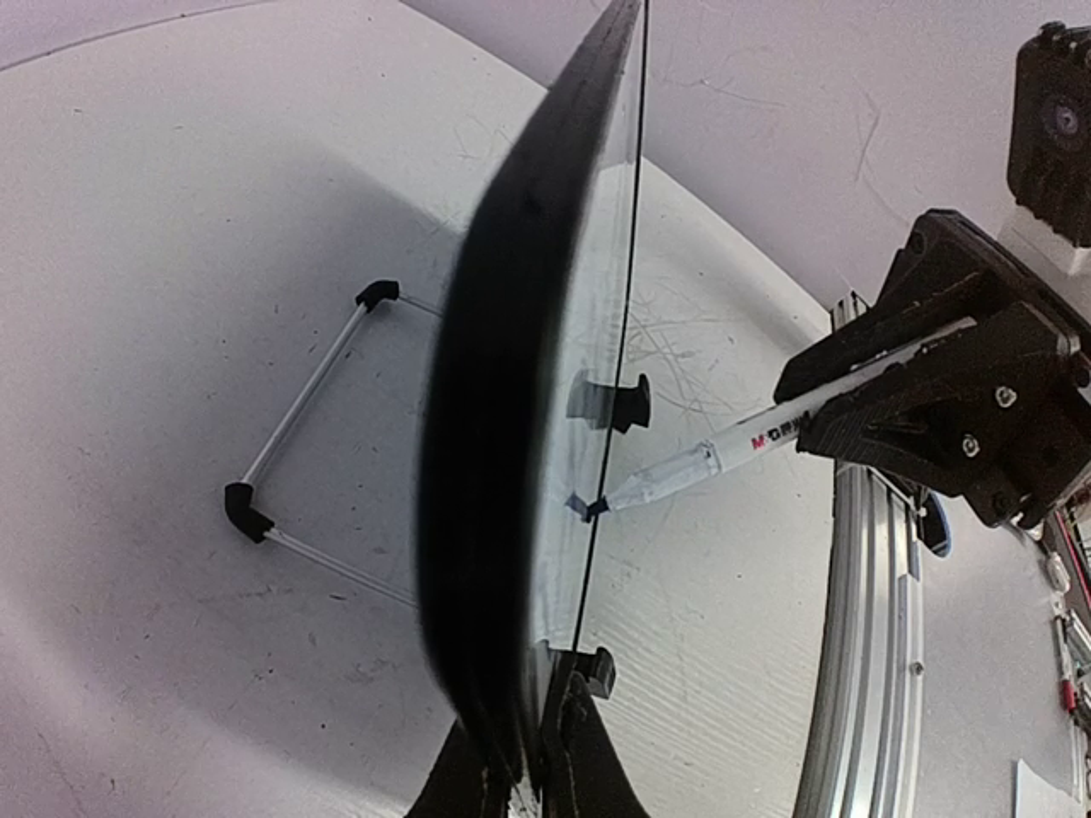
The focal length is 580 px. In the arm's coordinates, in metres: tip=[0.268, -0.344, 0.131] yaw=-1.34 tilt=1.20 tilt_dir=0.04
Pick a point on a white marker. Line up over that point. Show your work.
White marker: at (767, 430)
Spot straight below the gripper: (373, 746)
Error right in the picture ~ 0.056 m
Error up in the picture ~ 0.063 m
Picture right, in the arm's axes = (cos(yaw), sin(yaw)) = (cos(-1.34), sin(-1.34)) = (0.229, -0.973)
Picture up, in the arm's axes = (-sin(yaw), cos(yaw)) = (0.973, 0.229)
Move = error right * picture right + error up * picture up = 0.056 * (0.229, -0.973) + 0.063 * (0.973, 0.229) = (0.074, -0.040) m
New position = tip + move = (0.268, -0.344) + (0.074, -0.040) = (0.342, -0.384) m
Length of the move = sqrt(0.074**2 + (-0.040)**2) = 0.084 m
Lined up before moving (within 0.02 m)? 0.084 >= 0.02, so no
